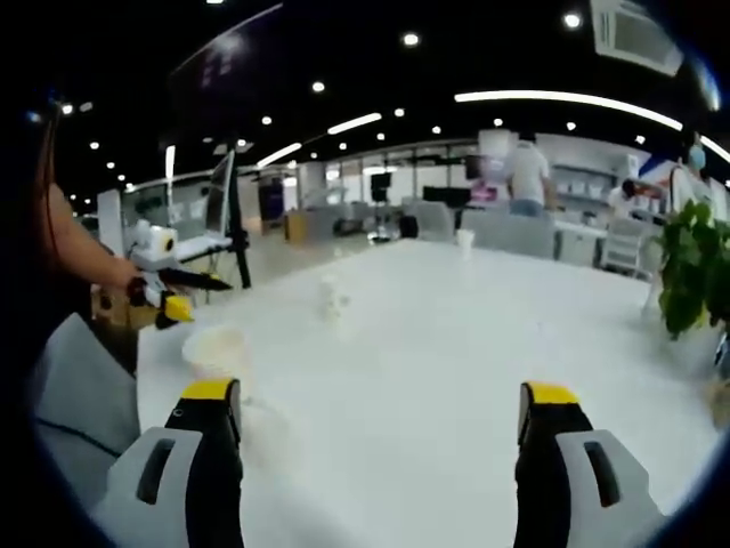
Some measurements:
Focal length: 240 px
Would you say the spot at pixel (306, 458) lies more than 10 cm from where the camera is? Yes.
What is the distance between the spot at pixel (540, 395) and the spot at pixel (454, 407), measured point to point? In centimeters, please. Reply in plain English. approx 19.9 cm
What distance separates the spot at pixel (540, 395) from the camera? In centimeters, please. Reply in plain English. Roughly 7.2 cm from the viewpoint.
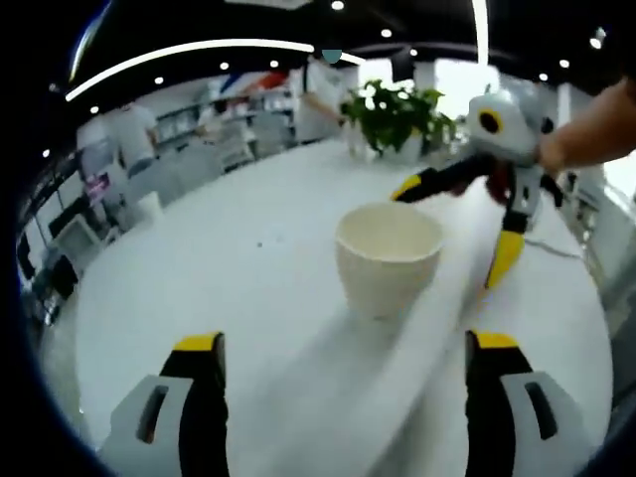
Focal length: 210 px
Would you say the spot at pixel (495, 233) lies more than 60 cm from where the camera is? No.
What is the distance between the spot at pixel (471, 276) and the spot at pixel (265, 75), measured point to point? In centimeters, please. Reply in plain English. approx 613.7 cm
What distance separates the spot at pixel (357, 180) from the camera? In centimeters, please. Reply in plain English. Roughly 55.4 cm from the viewpoint.
